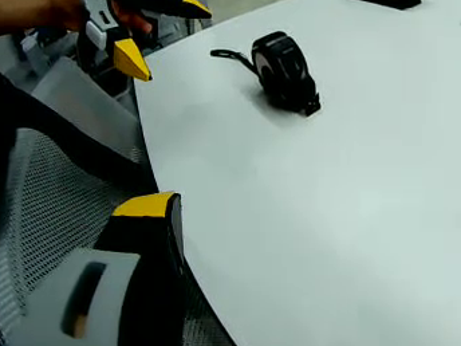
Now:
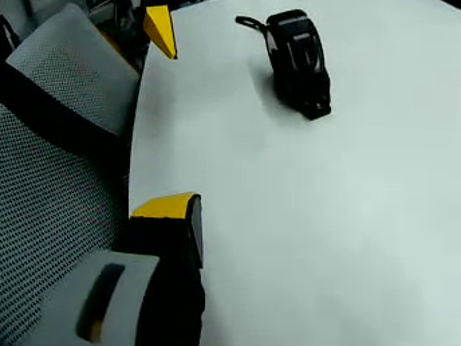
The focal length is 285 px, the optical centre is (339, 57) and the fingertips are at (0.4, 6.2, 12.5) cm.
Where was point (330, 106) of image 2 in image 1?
[319, 103]
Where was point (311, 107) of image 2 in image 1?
[305, 106]
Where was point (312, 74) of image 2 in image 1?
[300, 81]
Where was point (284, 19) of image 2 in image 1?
[269, 40]
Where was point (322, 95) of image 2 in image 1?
[312, 95]
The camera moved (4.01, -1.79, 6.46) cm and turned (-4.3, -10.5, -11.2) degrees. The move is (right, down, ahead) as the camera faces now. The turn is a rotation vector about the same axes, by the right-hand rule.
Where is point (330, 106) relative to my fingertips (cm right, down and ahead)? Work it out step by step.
Match in image 1: (319, 103)
Lens distortion: small
With the camera's turn undone = (319, 103) rotated by (4.3, 10.5, 11.2) degrees = (365, 82)
Disparity in x = 365 − 330 = 35 px
Pixels from centre = 365 − 339 = 26 px
Depth = (focal length × move right − pixels from centre × move ahead) ÷ disparity = (285 × 4.01 − 26 × 6.46) ÷ 35 = (1142.85 − 167.96) ÷ 35 = 974.89 ÷ 35 = 27.9 cm
Right of the camera = (x − centre x) × depth ÷ focal length = (330 − 339) × 27.9 ÷ 285 = -0.9 cm
Down from the camera = (y − centre y) × depth ÷ focal length = (106 − 57) × 27.9 ÷ 285 = 4.8 cm
From the fingertips = (right, down, depth) − fingertips = (-0.9, 4.8, 27.9) − (0.4, 6.2, 12.5) = (-1.3, -1.4, 15.4) cm
Is that point where the fingertips would close? no
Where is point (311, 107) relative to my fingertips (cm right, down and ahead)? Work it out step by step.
Match in image 1: (305, 106)
Lens distortion: small
With the camera's turn undone = (305, 106) rotated by (4.3, 10.5, 11.2) degrees = (351, 82)
Disparity in x = 351 − 311 = 40 px
Pixels from centre = 351 − 339 = 12 px
Depth = (focal length × move right − pixels from centre × move ahead) ÷ disparity = (285 × 4.01 − 12 × 6.46) ÷ 40 = (1142.85 − 77.52) ÷ 40 = 1065.33 ÷ 40 = 26.6 cm
Right of the camera = (x − centre x) × depth ÷ focal length = (311 − 339) × 26.6 ÷ 285 = -2.6 cm
Down from the camera = (y − centre y) × depth ÷ focal length = (107 − 57) × 26.6 ÷ 285 = 4.7 cm
From the fingertips = (right, down, depth) − fingertips = (-2.6, 4.7, 26.6) − (0.4, 6.2, 12.5) = (-3.0, -1.5, 14.1) cm
Is that point where the fingertips would close? no
